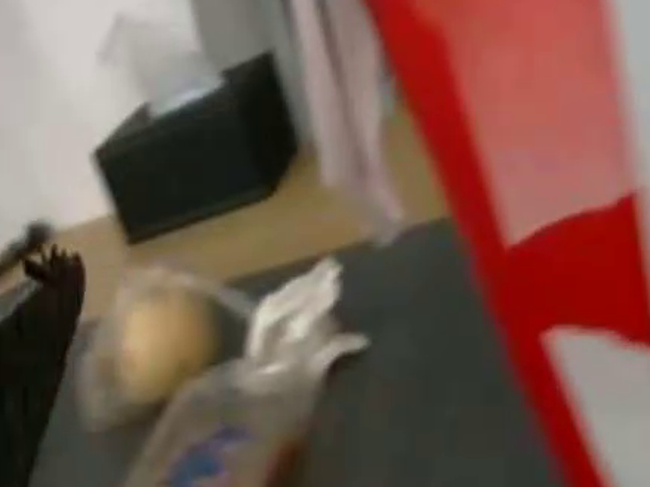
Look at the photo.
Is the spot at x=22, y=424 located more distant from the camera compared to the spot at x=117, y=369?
no
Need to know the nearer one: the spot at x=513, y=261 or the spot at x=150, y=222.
the spot at x=513, y=261
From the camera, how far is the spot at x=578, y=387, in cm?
roughly 20.3 cm
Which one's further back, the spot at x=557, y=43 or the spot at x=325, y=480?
the spot at x=325, y=480
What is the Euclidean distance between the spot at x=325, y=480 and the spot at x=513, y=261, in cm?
roughly 25.2 cm
